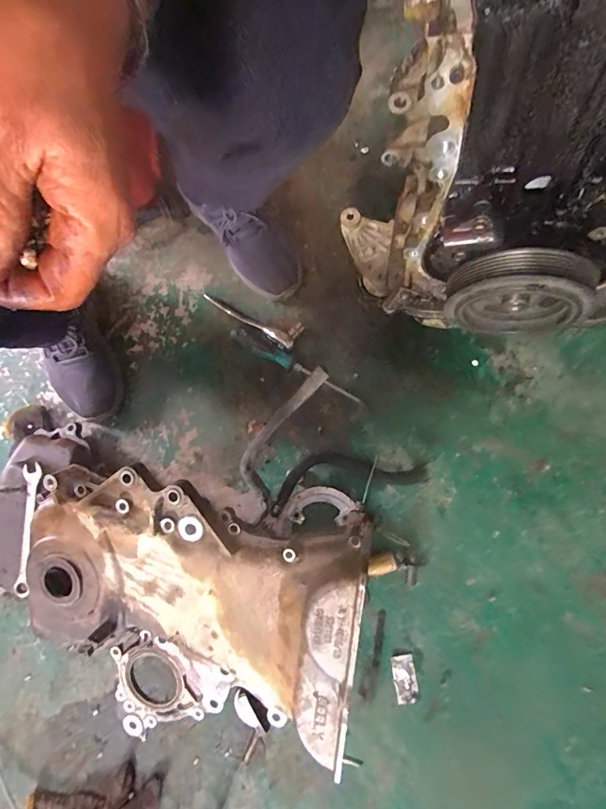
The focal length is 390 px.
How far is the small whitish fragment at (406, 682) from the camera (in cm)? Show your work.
Edges: (400, 654), (408, 705)
Physical size across the view: about 7.0 cm
Apparent size = sqrt((408 - 400)^2 + (705 - 654)^2) = 52 px
Depth = focal length * physical size / apparent size = 390 * 7.0 / 52 = 52.5 cm
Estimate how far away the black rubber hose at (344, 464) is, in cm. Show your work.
Edges: (272, 503), (426, 467)
Physical size across the view: about 23.2 cm
Apparent size = sqrt((426 - 272)^2 + (503 - 467)^2) = 158 px
Depth = focal length * physical size / apparent size = 390 * 23.2 / 158 = 57.3 cm
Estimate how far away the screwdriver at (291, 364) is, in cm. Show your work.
Edges: (240, 326), (355, 403)
Physical size across the view: about 21.2 cm
Apparent size = sqrt((355 - 240)^2 + (403 - 326)^2) = 138 px
Depth = focal length * physical size / apparent size = 390 * 21.2 / 138 = 59.9 cm
